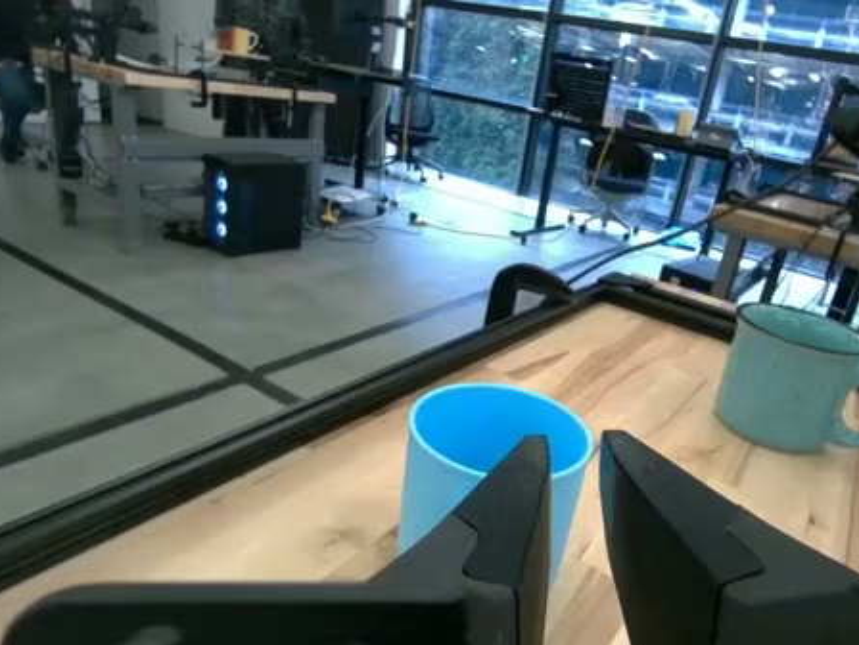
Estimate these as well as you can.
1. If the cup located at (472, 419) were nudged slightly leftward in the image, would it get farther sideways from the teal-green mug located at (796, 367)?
yes
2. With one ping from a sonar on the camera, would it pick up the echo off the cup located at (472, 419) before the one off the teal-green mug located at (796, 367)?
yes
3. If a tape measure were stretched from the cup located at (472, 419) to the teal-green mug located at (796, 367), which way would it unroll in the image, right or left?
right
